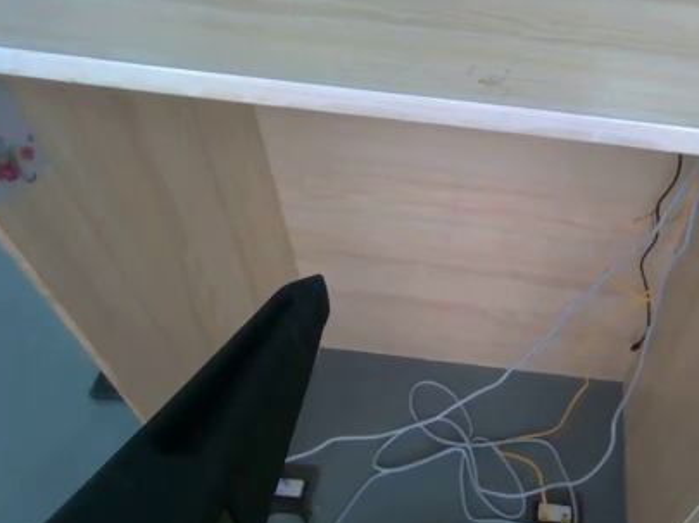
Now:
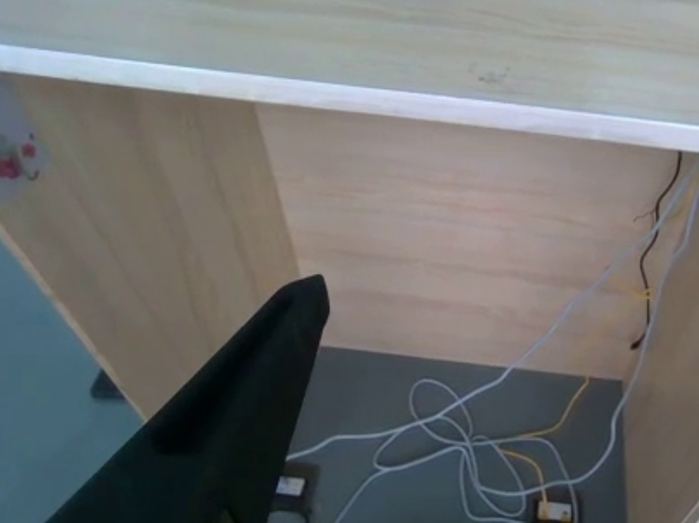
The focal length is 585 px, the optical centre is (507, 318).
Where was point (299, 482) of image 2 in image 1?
[299, 483]
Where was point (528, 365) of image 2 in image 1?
[529, 366]
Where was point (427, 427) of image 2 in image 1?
[426, 428]
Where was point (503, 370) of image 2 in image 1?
[503, 371]
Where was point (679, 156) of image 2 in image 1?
[679, 158]
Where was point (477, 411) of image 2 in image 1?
[477, 413]
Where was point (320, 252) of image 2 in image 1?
[319, 254]
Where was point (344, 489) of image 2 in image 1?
[343, 491]
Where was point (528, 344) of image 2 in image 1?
[528, 345]
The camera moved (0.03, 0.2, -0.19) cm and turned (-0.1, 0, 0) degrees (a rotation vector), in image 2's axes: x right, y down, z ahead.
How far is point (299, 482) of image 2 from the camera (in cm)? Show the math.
Match in image 1: (299, 483)
Lens distortion: small
Corrected for the turn = (299, 483) rotated by (0.1, 0, 0) degrees = (299, 482)
Parallax in x = 299 − 299 = 0 px, too small to triangulate
Depth ≈ 117.8 cm
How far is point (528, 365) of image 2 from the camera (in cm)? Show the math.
Match in image 1: (529, 366)
Lens distortion: small
Corrected for the turn = (529, 366) rotated by (0.1, 0, 0) degrees = (529, 365)
Parallax in x = 529 − 528 = 1 px, too small to triangulate
Depth ≈ 136.6 cm
